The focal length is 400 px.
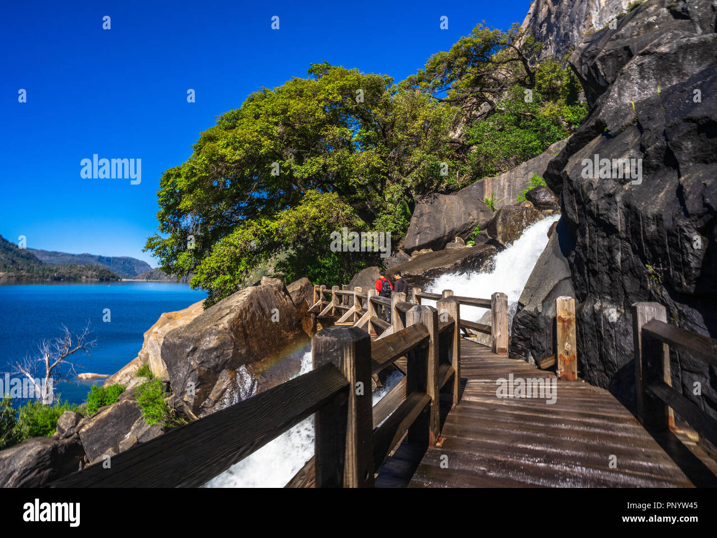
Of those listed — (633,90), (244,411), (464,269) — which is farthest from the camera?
(464,269)

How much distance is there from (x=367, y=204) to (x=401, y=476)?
66.1 feet

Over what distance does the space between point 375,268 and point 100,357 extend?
42.4 meters

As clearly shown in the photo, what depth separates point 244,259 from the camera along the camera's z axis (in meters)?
20.2

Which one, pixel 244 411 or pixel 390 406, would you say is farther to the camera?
pixel 390 406

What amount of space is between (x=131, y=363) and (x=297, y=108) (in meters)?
18.1

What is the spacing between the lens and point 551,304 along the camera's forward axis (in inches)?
289

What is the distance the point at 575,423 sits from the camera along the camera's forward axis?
4126 millimetres

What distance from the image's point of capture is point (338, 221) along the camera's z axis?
1997 centimetres

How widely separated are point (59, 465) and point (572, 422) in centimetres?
1686

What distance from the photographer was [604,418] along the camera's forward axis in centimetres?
424

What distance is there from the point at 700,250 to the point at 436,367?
11.6 feet

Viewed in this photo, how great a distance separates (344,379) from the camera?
6.39ft

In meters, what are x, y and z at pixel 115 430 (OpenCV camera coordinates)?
(-9.64, 6.38, 15.72)

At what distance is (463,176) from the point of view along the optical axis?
1011 inches

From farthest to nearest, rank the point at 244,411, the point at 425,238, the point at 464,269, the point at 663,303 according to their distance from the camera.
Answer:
the point at 425,238, the point at 464,269, the point at 663,303, the point at 244,411

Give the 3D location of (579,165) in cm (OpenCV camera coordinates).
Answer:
(432, -202, 771)

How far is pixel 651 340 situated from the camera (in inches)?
146

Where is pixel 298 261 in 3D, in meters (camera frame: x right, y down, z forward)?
(-3.60, -0.45, 23.66)

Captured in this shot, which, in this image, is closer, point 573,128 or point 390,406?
point 390,406

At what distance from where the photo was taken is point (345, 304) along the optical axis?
16628mm

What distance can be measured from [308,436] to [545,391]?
4.60m

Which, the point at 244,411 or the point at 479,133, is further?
the point at 479,133
